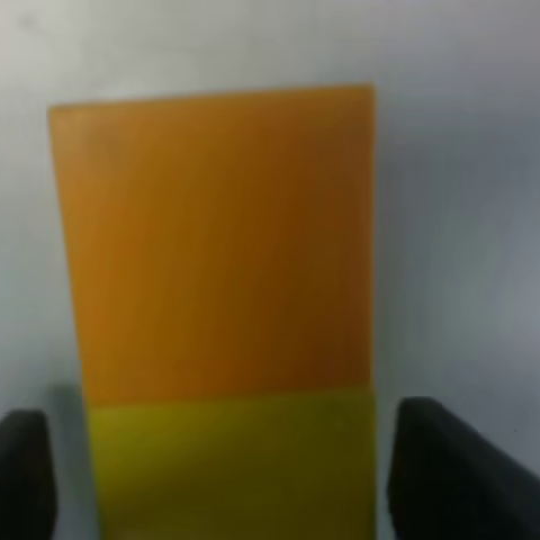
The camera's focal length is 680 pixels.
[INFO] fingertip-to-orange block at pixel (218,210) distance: 0.044m.
